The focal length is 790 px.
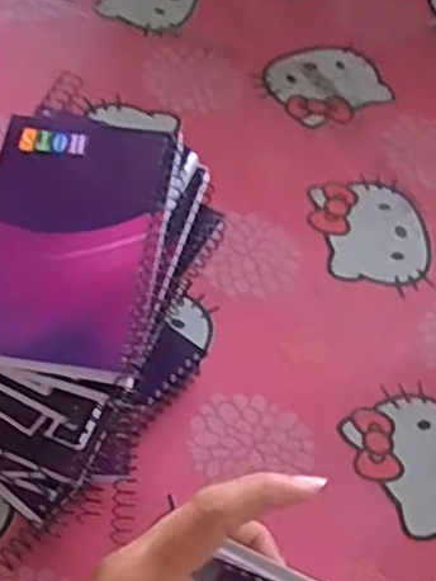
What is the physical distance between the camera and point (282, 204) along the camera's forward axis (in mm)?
530

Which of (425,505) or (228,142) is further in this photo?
(228,142)

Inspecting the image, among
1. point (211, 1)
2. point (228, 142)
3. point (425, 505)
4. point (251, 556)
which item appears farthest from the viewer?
point (211, 1)

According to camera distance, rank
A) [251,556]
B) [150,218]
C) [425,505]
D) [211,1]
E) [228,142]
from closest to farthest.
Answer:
[251,556]
[150,218]
[425,505]
[228,142]
[211,1]

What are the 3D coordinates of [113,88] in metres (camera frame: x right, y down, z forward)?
(-0.073, -0.135, 0.570)

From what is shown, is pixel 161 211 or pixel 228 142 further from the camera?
pixel 228 142

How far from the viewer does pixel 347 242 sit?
516 mm

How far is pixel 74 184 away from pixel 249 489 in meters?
0.17

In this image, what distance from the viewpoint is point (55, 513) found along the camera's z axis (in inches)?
14.77

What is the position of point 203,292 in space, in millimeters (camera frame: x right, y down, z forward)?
(-9, 3, 479)

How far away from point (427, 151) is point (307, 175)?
3.44 inches

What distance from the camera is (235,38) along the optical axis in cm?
61.6

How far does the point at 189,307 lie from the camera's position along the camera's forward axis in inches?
18.57

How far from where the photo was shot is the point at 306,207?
0.53 m

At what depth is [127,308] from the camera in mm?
324

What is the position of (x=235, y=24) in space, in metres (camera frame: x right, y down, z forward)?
(0.010, -0.189, 0.623)

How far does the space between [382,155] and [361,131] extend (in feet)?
0.08

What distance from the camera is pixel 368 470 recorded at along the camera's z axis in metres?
0.42

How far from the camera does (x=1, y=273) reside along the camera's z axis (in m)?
0.33

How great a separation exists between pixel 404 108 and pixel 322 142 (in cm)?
6.9

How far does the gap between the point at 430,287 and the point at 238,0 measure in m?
0.28

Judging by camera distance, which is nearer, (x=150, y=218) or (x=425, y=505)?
(x=150, y=218)

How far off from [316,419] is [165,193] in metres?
0.16
